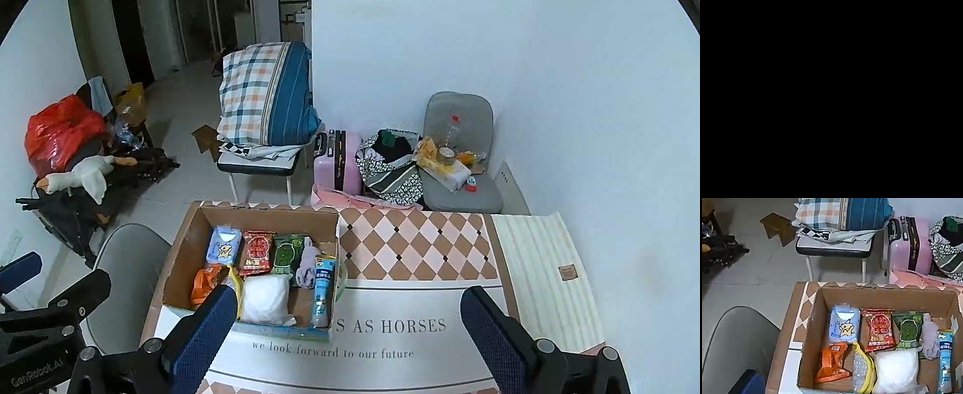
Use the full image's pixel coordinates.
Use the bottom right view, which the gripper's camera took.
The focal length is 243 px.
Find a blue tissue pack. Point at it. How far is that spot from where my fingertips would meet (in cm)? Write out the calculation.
Where the fingertips would meet: pixel (861, 361), depth ≈ 13.1 cm
Blue tissue pack: pixel (843, 325), depth ≈ 59.1 cm
Forward = object depth − fingertip depth = 59.1 − 13.1 = 46.0 cm
Right of the fingertips ≈ -4.3 cm
Down from the fingertips ≈ 3.1 cm
Straight-line distance = √(forward² + right² + down²) = √(46.0² + (-4.3)² + 3.1²) = 46.3 cm
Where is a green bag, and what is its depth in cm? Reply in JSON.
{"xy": [908, 329], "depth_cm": 55.7}
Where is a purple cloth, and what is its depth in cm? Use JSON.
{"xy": [929, 340], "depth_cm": 53.4}
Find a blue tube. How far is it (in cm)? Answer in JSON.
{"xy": [945, 361], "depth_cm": 50.6}
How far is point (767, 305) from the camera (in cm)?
157.9
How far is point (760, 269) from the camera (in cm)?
178.4
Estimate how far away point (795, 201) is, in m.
2.41
